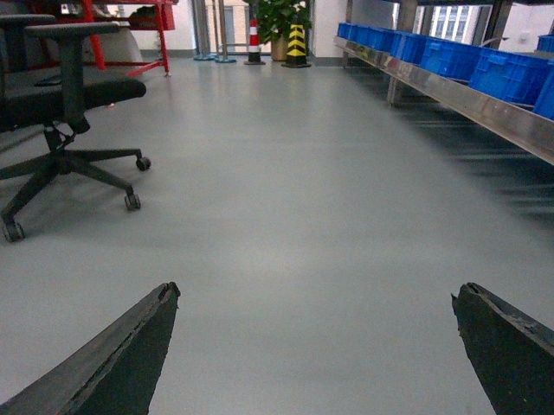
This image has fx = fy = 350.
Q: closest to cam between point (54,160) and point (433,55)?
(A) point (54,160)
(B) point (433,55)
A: (A) point (54,160)
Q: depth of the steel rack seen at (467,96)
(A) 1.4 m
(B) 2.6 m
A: (A) 1.4 m
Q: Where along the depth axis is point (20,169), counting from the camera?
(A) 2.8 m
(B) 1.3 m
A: (B) 1.3 m
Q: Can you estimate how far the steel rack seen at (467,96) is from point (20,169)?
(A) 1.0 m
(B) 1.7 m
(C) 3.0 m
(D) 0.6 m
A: (B) 1.7 m
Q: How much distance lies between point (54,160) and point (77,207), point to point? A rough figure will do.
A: 0.2 m.
